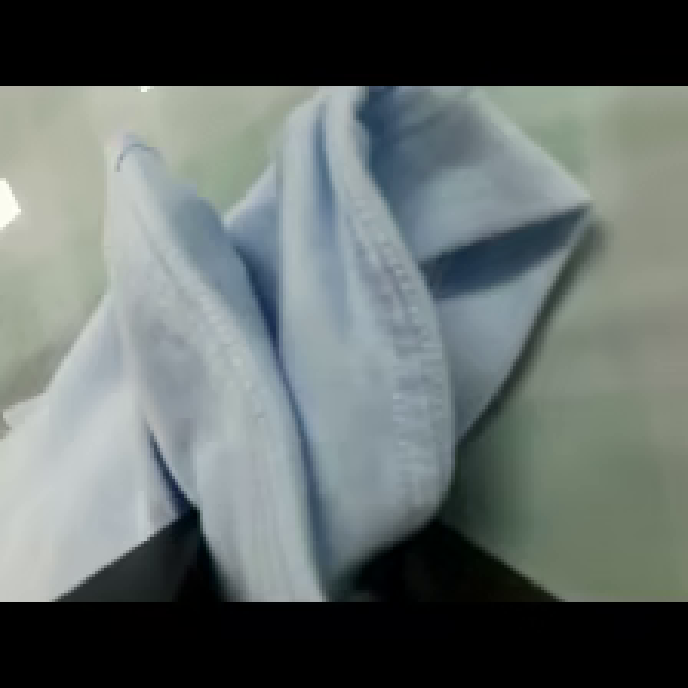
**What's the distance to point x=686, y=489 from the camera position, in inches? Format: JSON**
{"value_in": 4.6}

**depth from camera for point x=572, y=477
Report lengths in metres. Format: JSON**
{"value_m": 0.133}

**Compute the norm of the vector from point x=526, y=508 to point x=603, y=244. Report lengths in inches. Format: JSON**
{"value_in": 2.1}

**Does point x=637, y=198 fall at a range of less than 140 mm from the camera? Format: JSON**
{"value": true}

